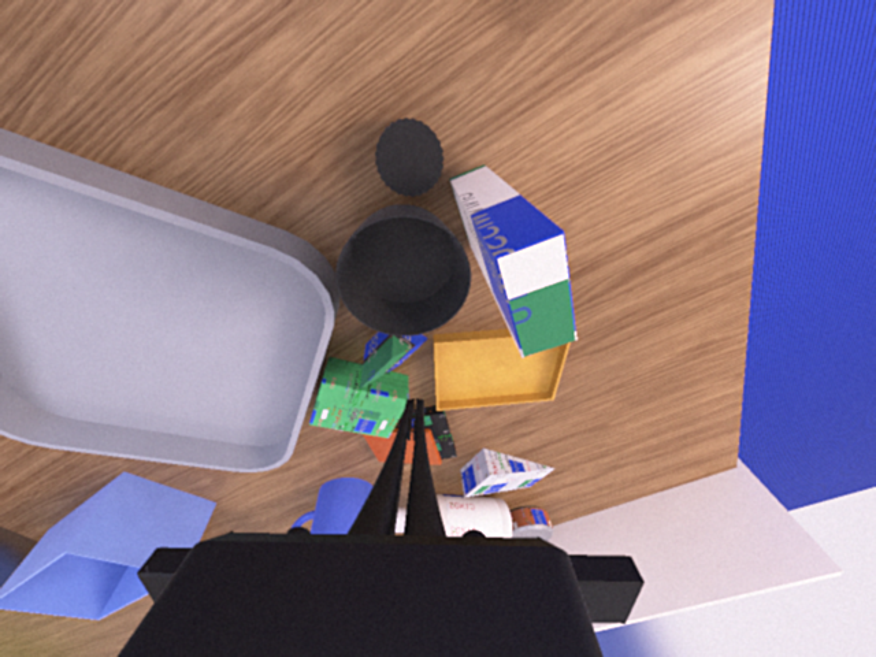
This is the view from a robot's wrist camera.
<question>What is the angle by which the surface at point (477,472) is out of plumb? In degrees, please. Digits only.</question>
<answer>0</answer>
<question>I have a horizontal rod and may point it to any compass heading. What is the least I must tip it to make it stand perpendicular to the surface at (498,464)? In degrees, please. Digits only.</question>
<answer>0</answer>
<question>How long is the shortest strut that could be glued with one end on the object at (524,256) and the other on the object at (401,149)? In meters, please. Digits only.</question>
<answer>0.009</answer>
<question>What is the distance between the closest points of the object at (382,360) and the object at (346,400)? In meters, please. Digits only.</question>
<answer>0.011</answer>
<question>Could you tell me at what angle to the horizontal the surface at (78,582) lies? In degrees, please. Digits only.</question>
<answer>90</answer>
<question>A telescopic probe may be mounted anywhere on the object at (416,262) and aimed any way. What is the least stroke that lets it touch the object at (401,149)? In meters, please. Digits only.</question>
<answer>0.007</answer>
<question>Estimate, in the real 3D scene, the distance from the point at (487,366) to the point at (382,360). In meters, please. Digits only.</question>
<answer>0.122</answer>
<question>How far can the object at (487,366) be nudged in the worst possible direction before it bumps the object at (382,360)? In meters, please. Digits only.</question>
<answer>0.005</answer>
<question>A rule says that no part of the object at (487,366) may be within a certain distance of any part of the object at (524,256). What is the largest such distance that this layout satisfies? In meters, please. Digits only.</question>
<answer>0.083</answer>
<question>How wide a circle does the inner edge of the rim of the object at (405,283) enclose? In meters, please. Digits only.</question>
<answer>0.086</answer>
